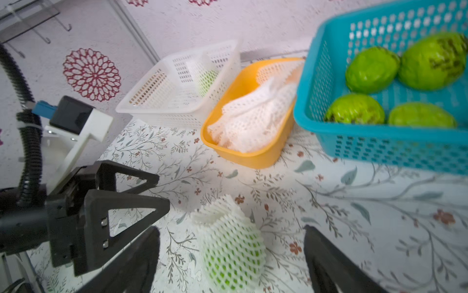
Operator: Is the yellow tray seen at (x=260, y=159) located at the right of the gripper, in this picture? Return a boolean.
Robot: true
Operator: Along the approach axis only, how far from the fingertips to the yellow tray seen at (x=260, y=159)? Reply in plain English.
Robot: The along-axis distance from the fingertips to the yellow tray seen at (x=260, y=159) works out to 6.4 inches.
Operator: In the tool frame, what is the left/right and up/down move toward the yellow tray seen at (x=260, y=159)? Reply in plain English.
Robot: Aligning the claw with the yellow tray seen at (x=260, y=159) in the gripper's own frame takes 1.8 inches right and 2.0 inches down.
